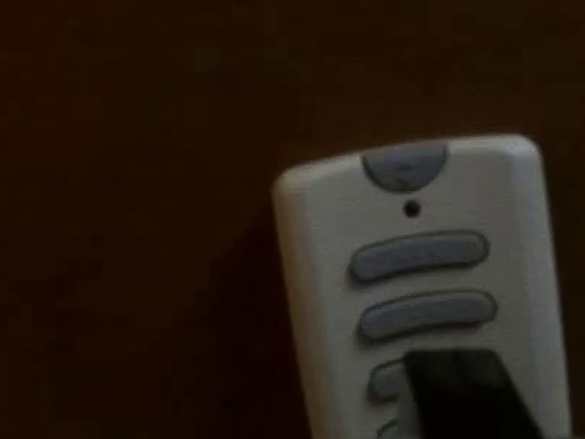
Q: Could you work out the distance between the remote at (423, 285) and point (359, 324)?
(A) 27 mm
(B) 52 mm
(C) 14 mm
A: C
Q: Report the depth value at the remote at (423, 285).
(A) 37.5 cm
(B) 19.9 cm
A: B
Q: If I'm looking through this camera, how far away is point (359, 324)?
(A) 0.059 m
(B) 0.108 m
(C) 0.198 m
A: C
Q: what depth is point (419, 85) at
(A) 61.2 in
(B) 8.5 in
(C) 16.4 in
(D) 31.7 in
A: B
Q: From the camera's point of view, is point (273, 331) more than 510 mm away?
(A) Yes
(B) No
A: B
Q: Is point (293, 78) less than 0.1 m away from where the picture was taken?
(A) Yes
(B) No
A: B
